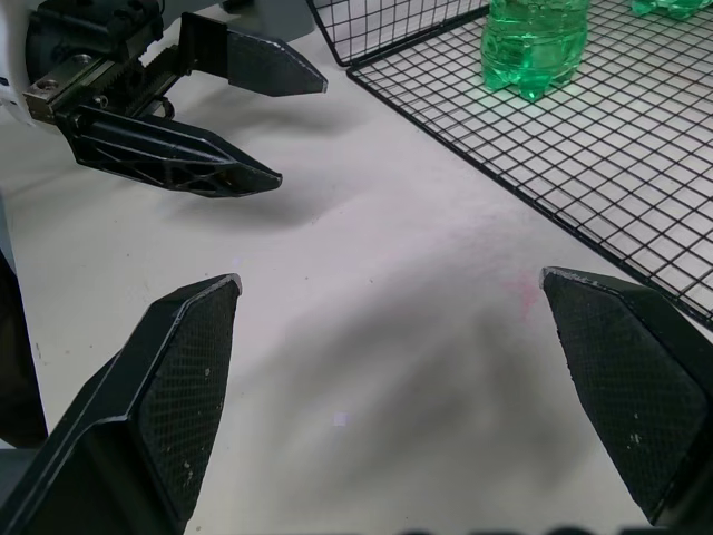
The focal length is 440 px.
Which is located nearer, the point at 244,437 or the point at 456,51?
the point at 244,437

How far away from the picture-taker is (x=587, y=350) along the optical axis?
0.086m

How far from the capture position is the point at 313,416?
0.523 feet

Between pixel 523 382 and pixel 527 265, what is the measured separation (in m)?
0.057

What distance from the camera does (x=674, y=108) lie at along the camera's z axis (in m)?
0.256

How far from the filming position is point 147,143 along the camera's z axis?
15.4 centimetres

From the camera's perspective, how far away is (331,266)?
0.670 feet

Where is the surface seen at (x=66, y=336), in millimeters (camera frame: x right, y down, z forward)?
(-127, 31, 194)

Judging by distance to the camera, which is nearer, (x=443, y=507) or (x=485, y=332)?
(x=443, y=507)

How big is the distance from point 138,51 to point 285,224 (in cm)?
9.7

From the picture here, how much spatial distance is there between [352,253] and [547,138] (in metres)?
0.138

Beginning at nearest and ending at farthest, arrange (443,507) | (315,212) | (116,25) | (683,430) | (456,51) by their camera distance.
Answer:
1. (683,430)
2. (443,507)
3. (116,25)
4. (315,212)
5. (456,51)

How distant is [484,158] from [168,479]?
0.742ft

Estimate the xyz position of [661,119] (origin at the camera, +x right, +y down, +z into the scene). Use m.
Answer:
(0.179, -0.085, 0.252)

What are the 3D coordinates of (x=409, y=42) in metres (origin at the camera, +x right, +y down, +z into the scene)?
(0.044, -0.172, 0.336)

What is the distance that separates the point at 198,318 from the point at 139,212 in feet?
0.621

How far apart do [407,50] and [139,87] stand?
21.8 cm

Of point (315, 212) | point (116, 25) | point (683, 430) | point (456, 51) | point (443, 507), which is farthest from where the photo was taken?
point (456, 51)

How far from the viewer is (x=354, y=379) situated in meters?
0.167

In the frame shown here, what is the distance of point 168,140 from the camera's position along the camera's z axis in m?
0.154

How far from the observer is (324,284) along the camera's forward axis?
0.648ft

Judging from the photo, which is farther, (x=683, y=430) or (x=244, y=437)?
(x=244, y=437)

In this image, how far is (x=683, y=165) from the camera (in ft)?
0.736
